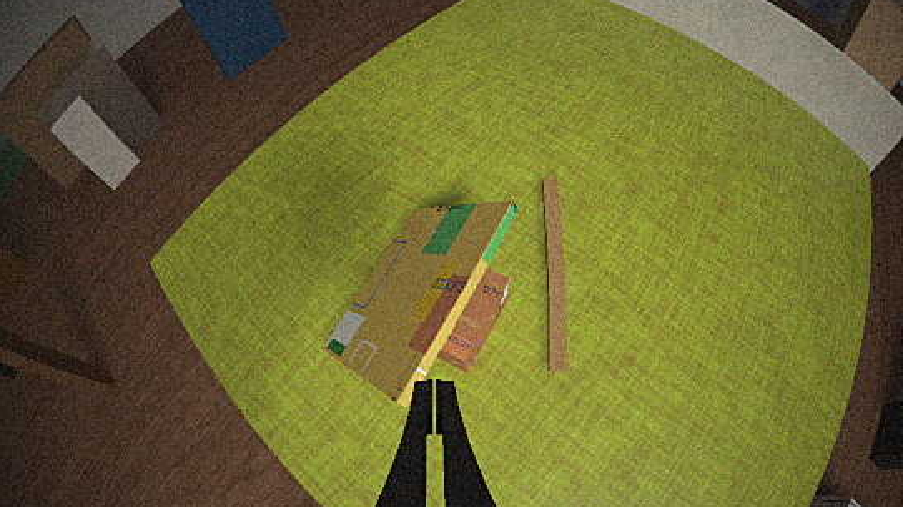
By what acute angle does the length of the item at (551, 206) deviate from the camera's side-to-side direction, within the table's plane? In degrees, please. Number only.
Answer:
86
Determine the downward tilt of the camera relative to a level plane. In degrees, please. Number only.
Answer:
63
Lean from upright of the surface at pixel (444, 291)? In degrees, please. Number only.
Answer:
52
